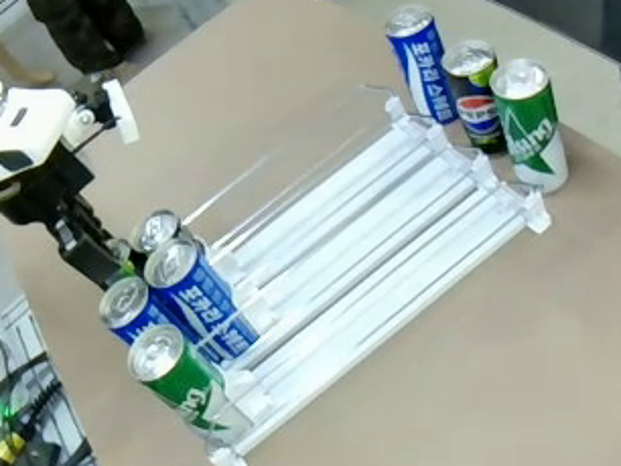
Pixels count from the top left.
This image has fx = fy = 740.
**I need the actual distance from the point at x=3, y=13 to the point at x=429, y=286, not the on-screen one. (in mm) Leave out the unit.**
4528

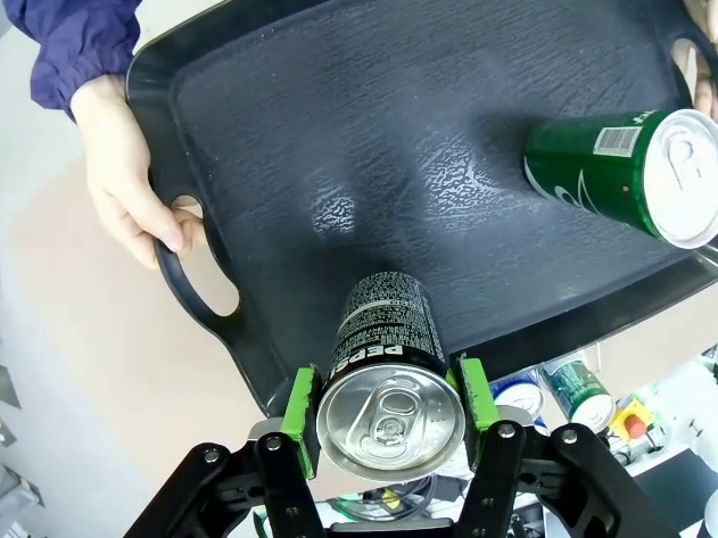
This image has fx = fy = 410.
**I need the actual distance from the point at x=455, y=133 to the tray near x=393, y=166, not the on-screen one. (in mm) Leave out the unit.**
49

